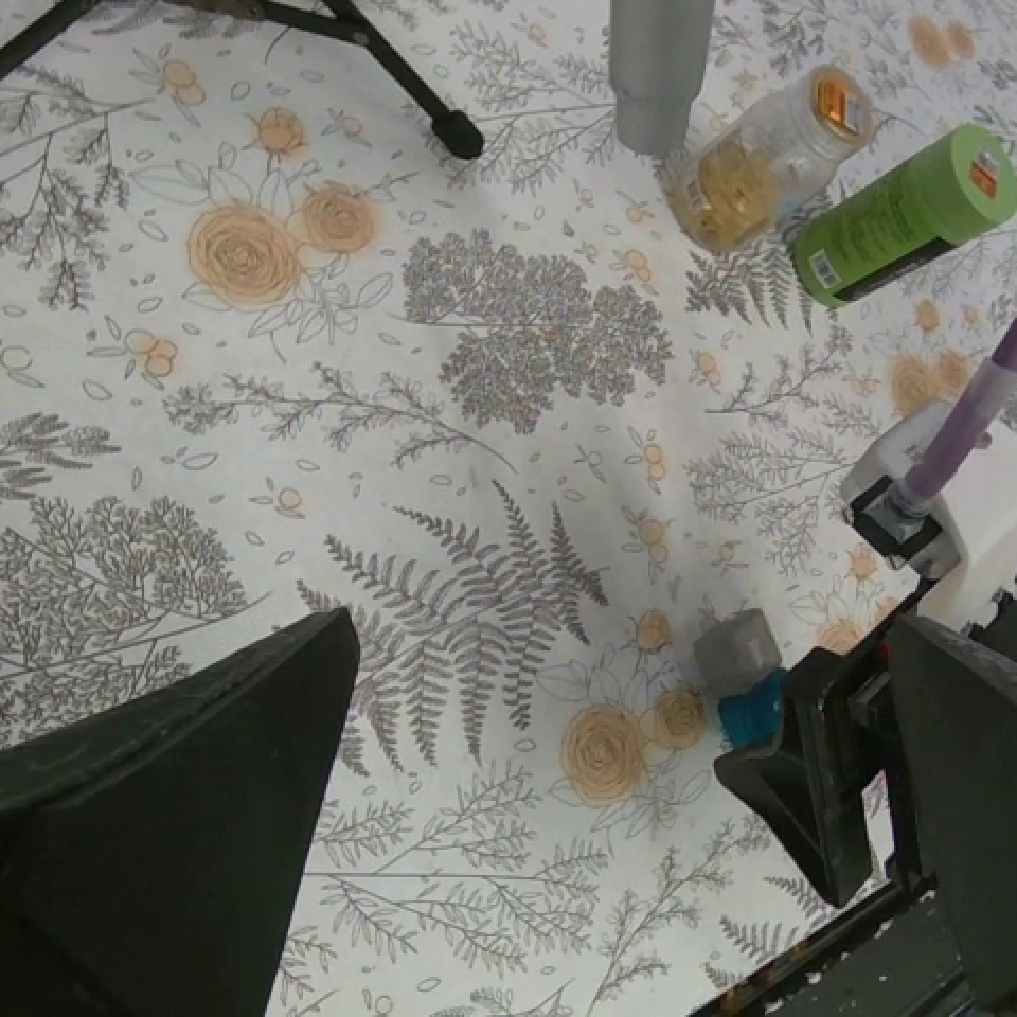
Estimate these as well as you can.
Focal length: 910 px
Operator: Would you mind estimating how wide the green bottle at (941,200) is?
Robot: Roughly 4.6 centimetres
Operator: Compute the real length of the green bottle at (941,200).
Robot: Roughly 11.5 centimetres
